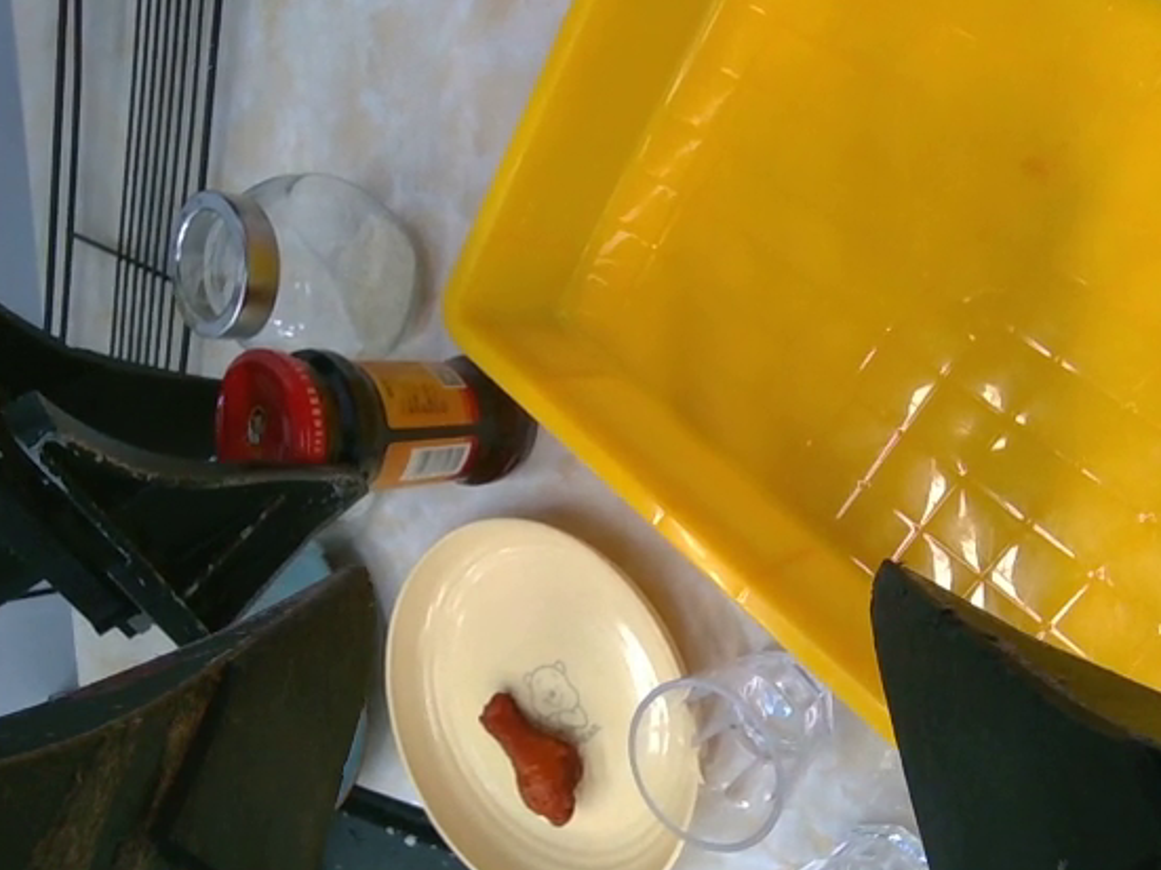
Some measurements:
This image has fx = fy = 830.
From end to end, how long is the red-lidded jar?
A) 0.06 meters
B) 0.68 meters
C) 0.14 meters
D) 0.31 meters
C) 0.14 meters

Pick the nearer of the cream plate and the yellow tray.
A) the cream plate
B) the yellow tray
B) the yellow tray

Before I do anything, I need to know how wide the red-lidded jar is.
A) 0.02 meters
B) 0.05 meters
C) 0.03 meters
B) 0.05 meters

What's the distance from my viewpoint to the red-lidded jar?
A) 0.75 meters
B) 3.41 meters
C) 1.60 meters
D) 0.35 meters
D) 0.35 meters

